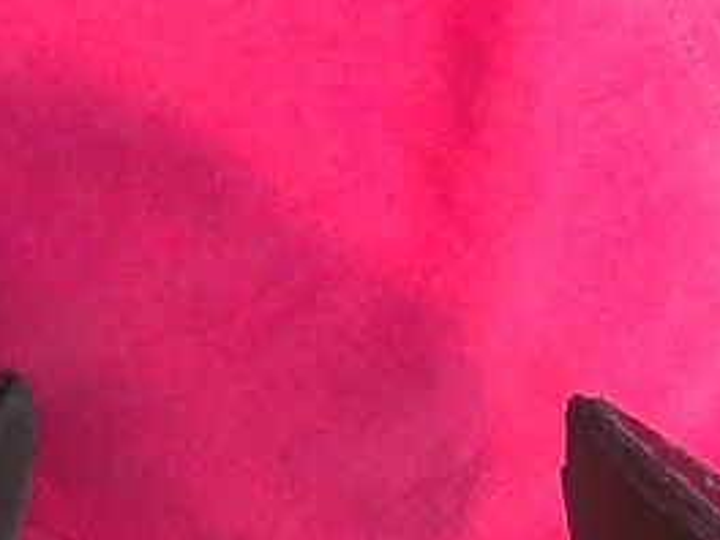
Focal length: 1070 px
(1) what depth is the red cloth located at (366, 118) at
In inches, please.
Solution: 6.6 in
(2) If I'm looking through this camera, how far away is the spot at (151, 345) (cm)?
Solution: 15.6 cm
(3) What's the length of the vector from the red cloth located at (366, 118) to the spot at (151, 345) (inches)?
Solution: 1.9 in
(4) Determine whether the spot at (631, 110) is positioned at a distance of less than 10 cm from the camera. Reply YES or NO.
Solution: NO
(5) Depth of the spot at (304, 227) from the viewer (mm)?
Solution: 162 mm
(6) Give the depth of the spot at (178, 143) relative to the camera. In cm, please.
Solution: 15.2 cm
